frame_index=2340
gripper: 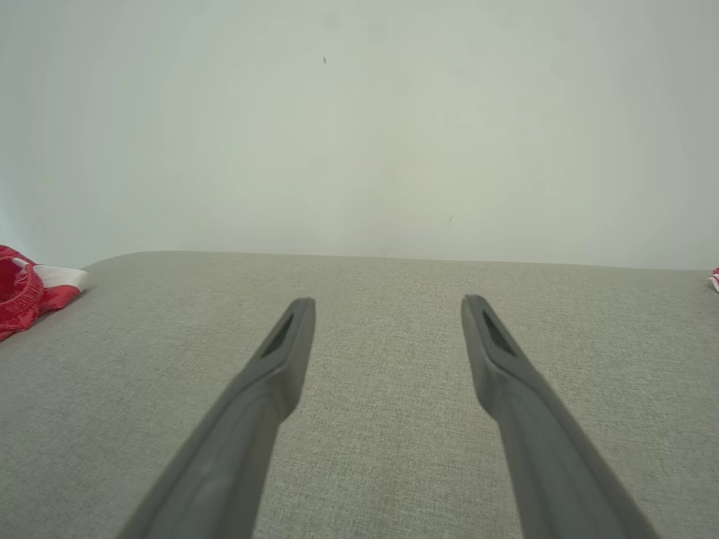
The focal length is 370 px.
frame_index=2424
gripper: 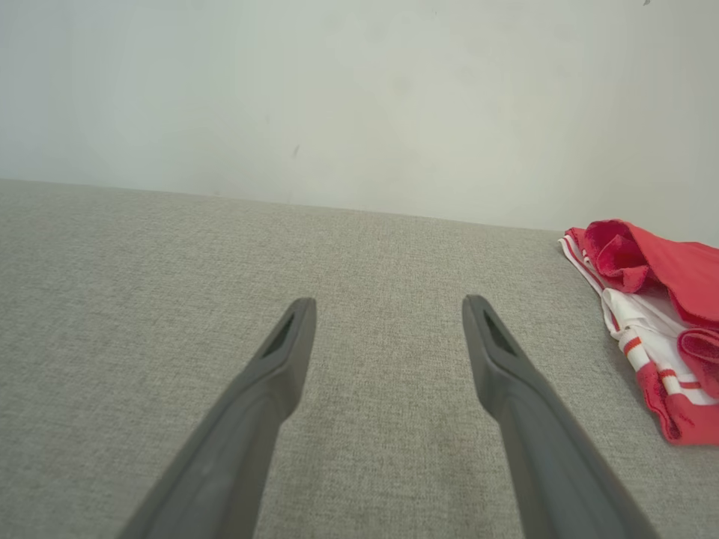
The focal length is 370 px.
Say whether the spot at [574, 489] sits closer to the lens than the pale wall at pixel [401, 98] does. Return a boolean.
true
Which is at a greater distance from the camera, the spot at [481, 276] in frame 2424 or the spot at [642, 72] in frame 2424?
spot at [642, 72] in frame 2424
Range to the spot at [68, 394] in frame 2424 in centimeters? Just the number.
15.6
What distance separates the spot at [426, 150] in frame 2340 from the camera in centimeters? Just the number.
56.6
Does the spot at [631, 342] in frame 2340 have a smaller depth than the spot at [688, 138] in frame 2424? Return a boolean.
true
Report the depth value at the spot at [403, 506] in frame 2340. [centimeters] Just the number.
17.6
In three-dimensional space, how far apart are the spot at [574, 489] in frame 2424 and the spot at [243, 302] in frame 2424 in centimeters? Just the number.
18.3
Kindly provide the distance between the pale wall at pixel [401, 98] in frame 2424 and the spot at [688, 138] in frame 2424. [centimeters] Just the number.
34.9
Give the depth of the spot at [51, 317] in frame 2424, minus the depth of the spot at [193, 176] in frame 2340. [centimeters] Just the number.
-55.4
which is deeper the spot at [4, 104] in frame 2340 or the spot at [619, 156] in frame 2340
spot at [4, 104] in frame 2340
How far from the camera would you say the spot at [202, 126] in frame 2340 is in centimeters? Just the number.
69.6
